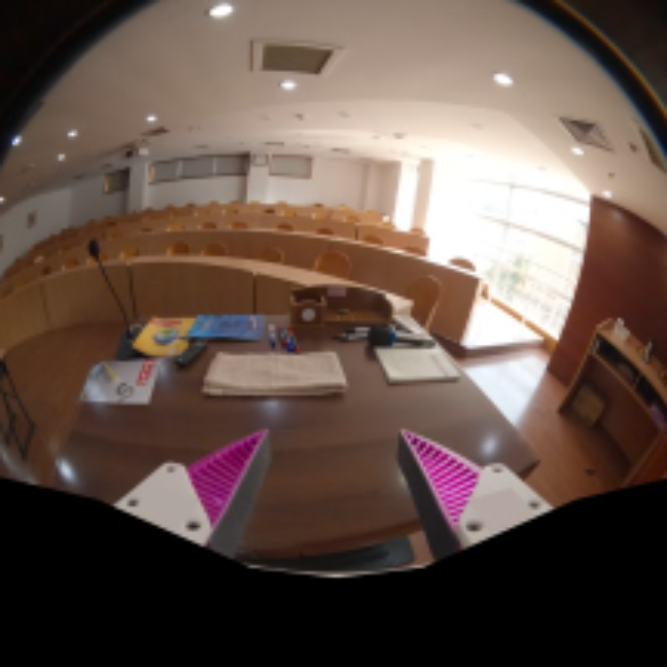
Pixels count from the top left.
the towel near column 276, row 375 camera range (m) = 0.724
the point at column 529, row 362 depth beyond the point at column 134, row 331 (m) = 2.169
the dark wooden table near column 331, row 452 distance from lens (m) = 0.530
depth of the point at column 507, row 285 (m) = 4.232
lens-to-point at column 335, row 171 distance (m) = 6.576
